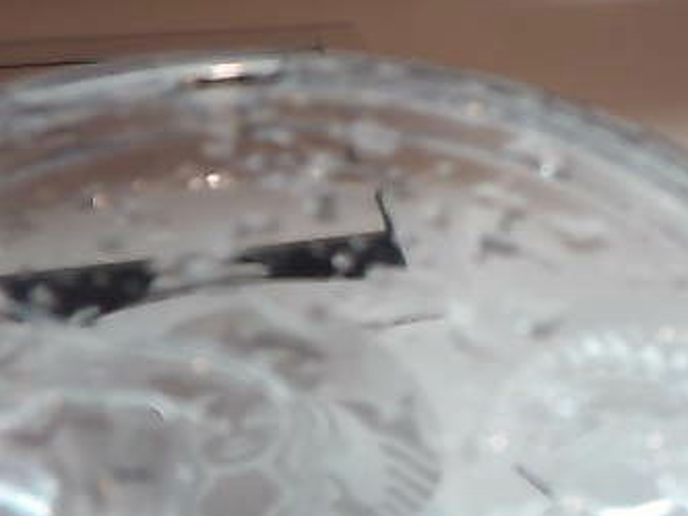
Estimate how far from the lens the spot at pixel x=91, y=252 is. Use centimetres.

22.3 centimeters.

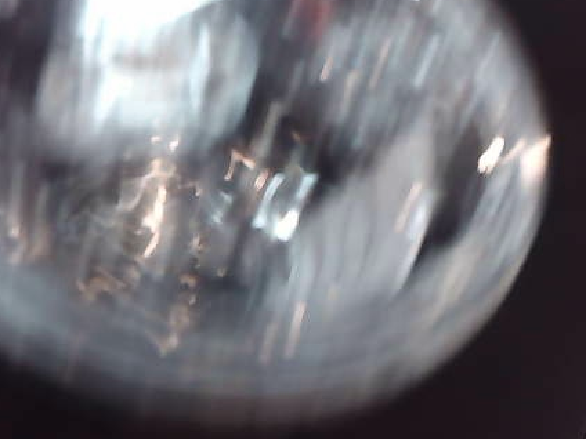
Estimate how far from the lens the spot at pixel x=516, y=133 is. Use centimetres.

24.8 centimeters.

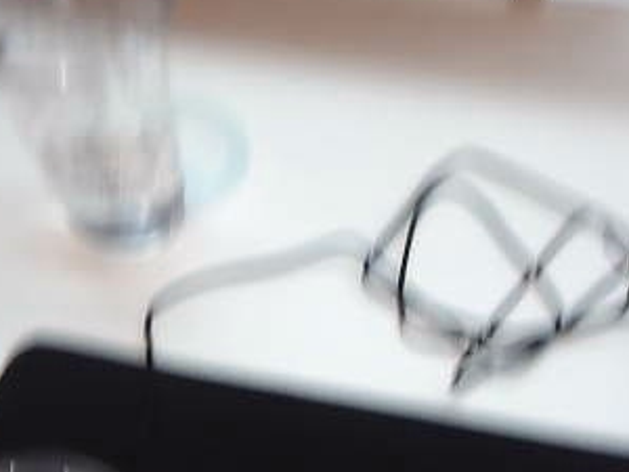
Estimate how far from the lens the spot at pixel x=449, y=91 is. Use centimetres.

58.9 centimeters.

